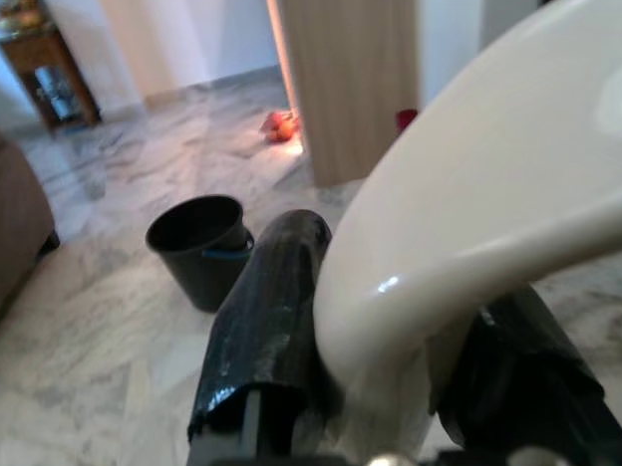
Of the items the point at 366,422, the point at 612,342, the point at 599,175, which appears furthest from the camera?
the point at 612,342

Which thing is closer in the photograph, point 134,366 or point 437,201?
point 437,201

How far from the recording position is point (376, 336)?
6.9cm

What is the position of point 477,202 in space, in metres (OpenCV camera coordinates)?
(0.026, -0.005, 0.063)

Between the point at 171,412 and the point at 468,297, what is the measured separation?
1.066 m

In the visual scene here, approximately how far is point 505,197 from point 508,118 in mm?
15

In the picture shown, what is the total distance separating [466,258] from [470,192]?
0.43 inches

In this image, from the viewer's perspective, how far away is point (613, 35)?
0.192 ft

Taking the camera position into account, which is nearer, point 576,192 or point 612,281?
point 576,192

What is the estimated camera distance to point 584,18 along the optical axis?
0.203 feet

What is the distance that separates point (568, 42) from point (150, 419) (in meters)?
1.109

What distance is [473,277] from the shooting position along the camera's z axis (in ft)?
0.200

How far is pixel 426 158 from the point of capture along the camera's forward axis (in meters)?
0.077

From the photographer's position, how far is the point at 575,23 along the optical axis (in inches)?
2.46

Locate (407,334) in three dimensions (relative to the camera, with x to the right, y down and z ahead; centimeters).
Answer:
(1.6, 1.7, 6.9)

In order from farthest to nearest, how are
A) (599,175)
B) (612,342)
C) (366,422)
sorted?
(612,342) → (366,422) → (599,175)

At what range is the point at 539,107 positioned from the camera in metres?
0.063

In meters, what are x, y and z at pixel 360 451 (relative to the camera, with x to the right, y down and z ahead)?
(0.010, 0.042, 0.079)

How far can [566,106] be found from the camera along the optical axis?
0.199 feet

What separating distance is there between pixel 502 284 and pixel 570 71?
3.4cm

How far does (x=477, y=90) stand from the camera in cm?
7.3

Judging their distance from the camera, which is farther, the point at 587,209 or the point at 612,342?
the point at 612,342
